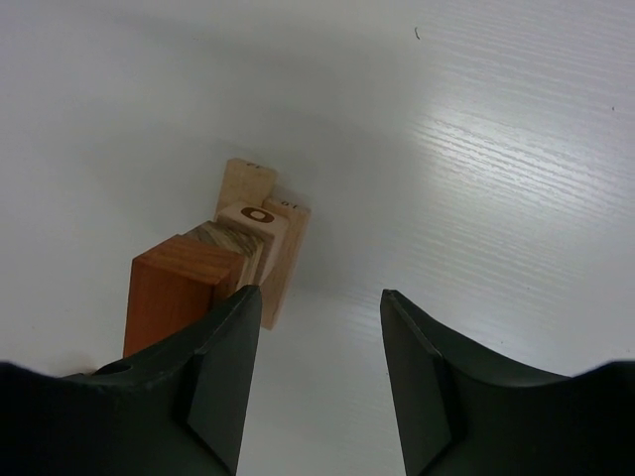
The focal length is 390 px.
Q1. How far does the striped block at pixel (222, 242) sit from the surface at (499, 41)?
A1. approx. 16 cm

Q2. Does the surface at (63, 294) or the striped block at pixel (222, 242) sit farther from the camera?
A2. the surface at (63, 294)

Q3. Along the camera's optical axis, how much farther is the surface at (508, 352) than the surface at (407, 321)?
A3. approx. 12 cm

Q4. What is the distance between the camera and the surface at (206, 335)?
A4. approx. 10 cm

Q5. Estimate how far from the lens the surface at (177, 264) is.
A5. approx. 13 cm

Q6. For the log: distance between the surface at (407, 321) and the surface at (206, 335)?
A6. approx. 5 cm

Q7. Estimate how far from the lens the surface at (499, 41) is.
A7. approx. 18 cm

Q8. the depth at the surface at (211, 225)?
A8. approx. 18 cm

